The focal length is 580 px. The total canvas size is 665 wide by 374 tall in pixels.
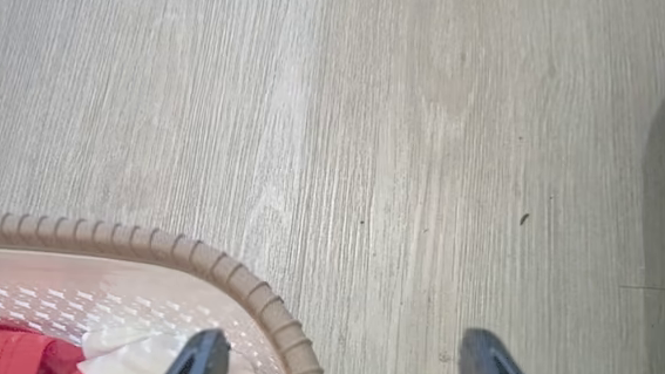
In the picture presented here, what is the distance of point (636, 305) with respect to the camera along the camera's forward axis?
298mm

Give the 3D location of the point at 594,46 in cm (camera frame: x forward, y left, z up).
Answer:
(36.4, -16.1, 8.6)

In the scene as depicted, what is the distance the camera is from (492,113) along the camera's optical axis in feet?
1.158

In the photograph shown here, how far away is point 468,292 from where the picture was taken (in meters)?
0.312

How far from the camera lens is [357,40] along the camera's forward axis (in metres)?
0.384

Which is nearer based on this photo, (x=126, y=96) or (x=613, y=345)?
(x=613, y=345)

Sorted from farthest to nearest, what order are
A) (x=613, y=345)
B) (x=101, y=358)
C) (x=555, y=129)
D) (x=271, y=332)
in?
(x=555, y=129) → (x=613, y=345) → (x=101, y=358) → (x=271, y=332)

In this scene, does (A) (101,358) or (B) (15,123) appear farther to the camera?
(B) (15,123)

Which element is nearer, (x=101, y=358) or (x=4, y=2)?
(x=101, y=358)

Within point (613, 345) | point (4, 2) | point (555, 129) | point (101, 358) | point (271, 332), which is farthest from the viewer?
point (4, 2)

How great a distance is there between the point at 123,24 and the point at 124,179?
11.9 cm

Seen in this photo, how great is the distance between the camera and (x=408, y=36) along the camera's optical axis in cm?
38.1

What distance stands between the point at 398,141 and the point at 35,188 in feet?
0.748

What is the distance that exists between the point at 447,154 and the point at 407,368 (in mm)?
128

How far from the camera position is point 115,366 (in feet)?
0.805

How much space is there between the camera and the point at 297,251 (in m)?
0.331

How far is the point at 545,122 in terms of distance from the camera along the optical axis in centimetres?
34.7

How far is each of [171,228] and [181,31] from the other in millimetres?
142

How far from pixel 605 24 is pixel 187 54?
0.268 metres

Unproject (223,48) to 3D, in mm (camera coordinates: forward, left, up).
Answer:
(393, 72, 91)

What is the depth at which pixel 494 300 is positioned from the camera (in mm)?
308

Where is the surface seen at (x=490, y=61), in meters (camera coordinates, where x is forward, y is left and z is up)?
(0.368, -0.098, 0.077)
